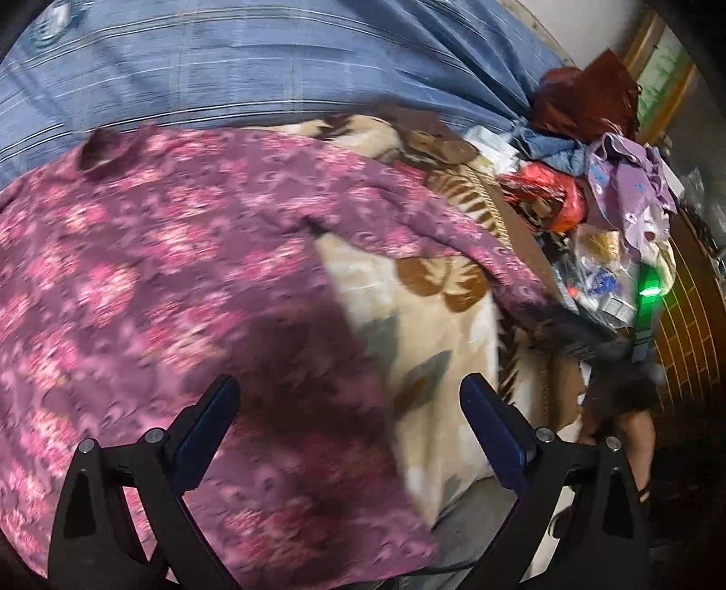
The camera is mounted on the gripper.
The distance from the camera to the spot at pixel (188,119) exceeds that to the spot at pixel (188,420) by 21 cm.
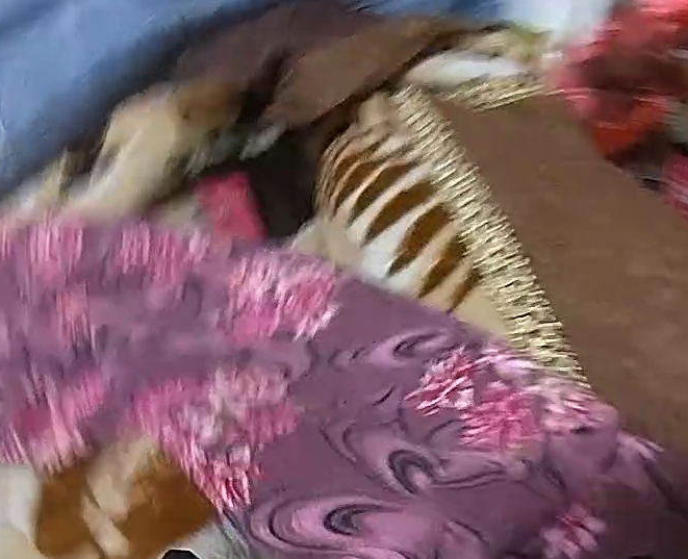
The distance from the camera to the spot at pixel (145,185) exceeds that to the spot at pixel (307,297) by 13 cm.
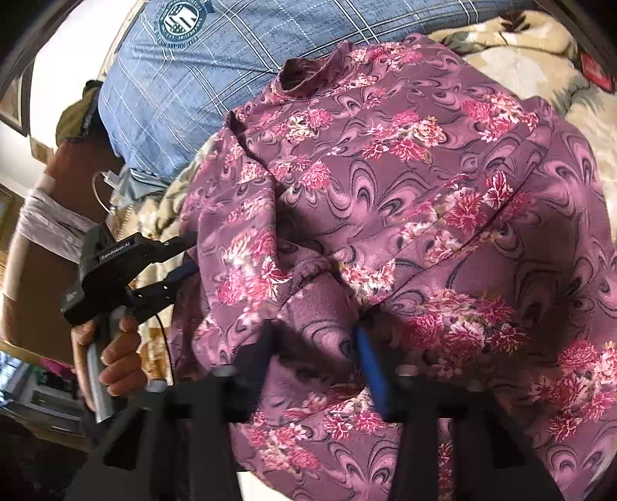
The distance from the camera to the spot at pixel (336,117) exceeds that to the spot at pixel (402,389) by 14 cm.
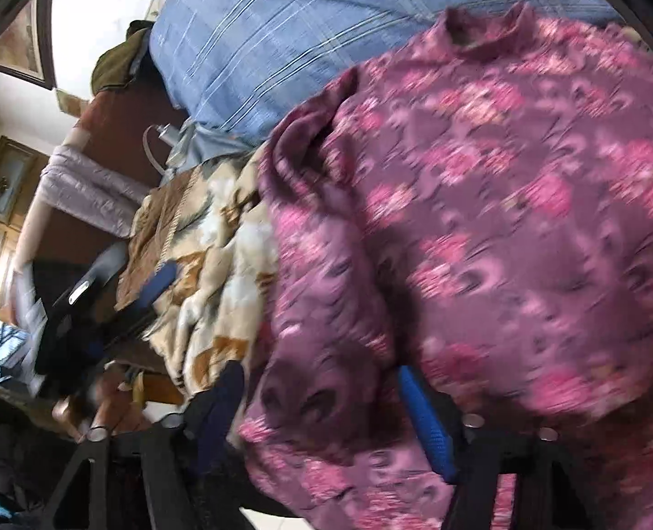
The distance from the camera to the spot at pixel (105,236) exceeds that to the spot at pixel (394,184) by 38 cm.
